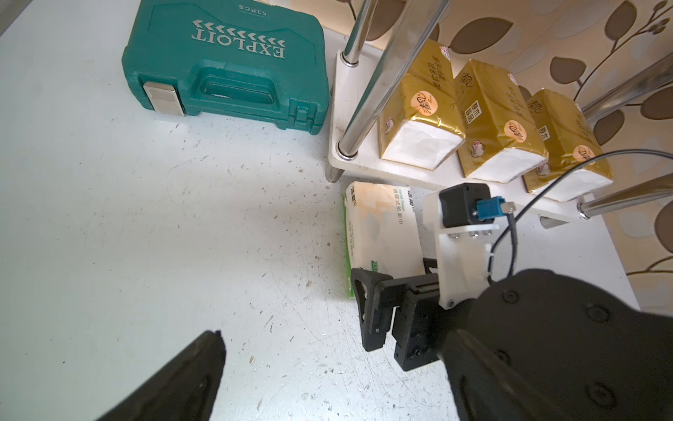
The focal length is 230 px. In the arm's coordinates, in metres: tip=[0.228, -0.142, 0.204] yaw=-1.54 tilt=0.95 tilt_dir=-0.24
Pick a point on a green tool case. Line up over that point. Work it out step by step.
Green tool case: at (232, 57)
Going straight down, the gripper lands at: (274, 331)
Gap right in the picture ≈ -0.093 m
Gap up in the picture ≈ 0.302 m
Picture right, in the arm's axes = (cos(yaw), sin(yaw)) = (cos(-1.54), sin(-1.54)) = (0.031, -1.000)
Picture up, in the arm's axes = (-sin(yaw), cos(yaw)) = (1.000, 0.031)
Move = gap right × picture right + gap up × picture up = -0.093 × (0.031, -1.000) + 0.302 × (1.000, 0.031) = (0.299, 0.102) m
Goal = tip + move = (0.228, -0.142) + (0.299, 0.102) = (0.527, -0.040) m
Length of the move = √(0.299² + 0.102²) = 0.316 m
Already lined up (within 0.02 m)? 0.316 ≥ 0.02, so no
